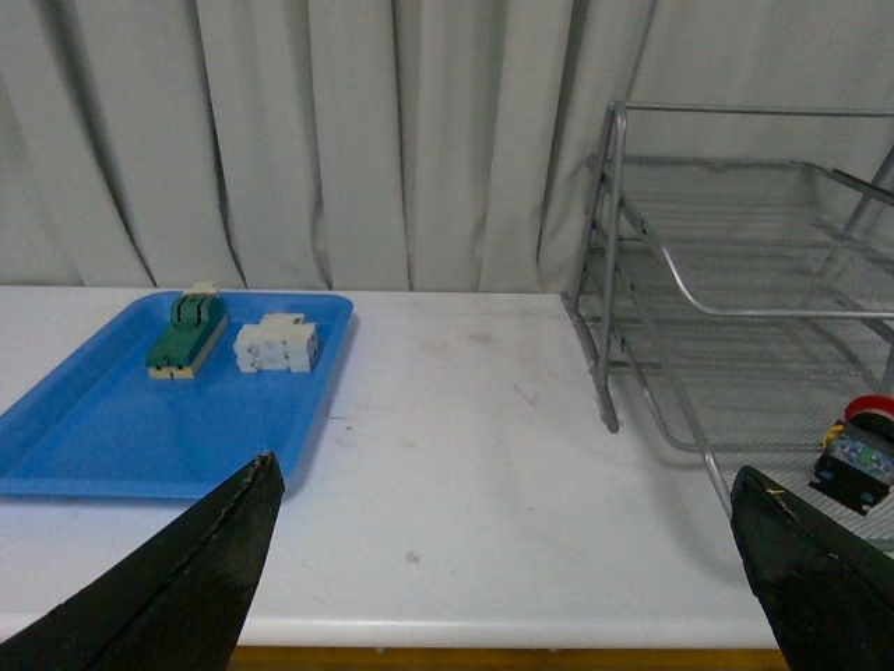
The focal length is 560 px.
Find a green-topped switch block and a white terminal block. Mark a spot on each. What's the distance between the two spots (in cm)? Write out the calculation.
Green-topped switch block: pixel (186, 332), depth: about 60.1 cm
White terminal block: pixel (278, 343), depth: about 57.7 cm
Offset across the image: about 10.9 cm
Depth offset = 60.1 - 57.7 = 2.4 cm
Straight-line distance = sqrt(offset across the image^2 + depth offset^2) = sqrt(10.9^2 + 2.4^2) = 11.2 cm
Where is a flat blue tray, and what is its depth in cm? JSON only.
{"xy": [126, 418], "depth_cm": 52.5}
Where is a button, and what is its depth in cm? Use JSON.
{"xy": [859, 455], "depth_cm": 33.1}
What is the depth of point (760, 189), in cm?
66.2
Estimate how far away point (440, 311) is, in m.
0.728
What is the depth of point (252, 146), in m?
0.642
